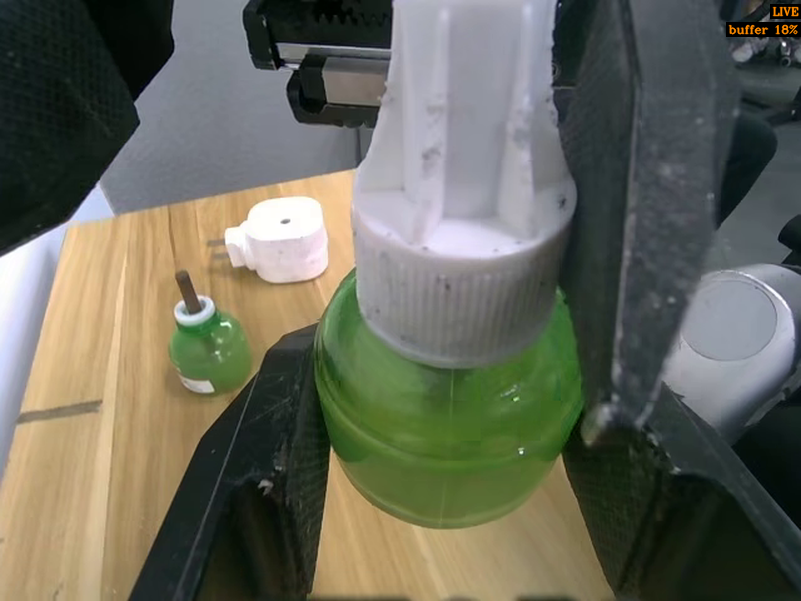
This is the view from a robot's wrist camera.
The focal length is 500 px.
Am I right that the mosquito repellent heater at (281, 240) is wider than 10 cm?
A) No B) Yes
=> A
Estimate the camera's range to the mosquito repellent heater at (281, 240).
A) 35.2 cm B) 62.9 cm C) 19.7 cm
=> A
